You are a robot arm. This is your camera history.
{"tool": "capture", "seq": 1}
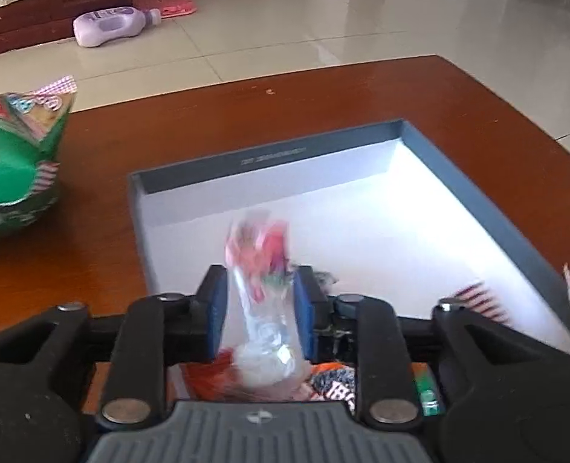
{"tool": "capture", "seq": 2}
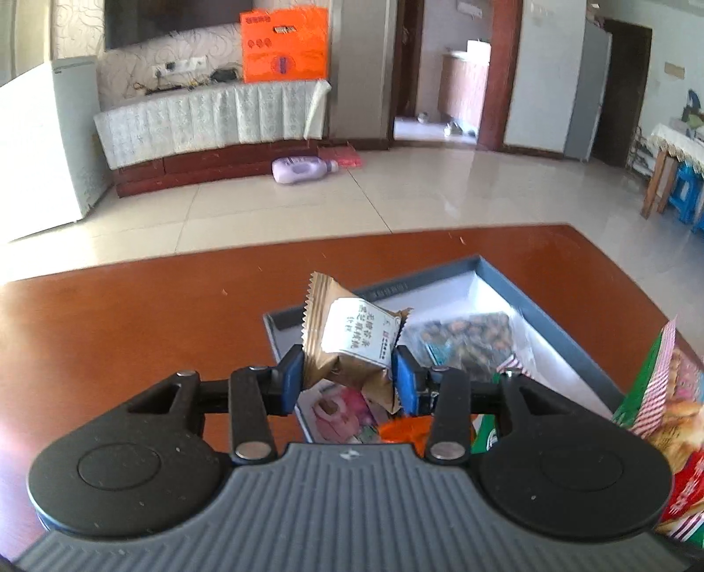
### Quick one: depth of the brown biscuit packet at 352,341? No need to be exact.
5in from the camera.

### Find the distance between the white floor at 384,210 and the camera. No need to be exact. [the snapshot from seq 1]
Looks like 11in.

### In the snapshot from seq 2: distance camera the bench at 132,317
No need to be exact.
The camera is 9in from the bench at 132,317.

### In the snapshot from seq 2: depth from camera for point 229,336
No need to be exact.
Somewhere near 9in.

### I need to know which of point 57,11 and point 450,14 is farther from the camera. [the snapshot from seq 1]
Point 450,14, it's more distant.

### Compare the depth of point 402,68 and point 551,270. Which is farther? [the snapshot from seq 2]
Point 402,68 is farther.

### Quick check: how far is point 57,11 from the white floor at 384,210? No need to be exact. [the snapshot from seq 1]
roughly 64in

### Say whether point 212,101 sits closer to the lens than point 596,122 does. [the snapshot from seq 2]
Yes.

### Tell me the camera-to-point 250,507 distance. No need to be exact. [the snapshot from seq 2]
I'd say 2in.

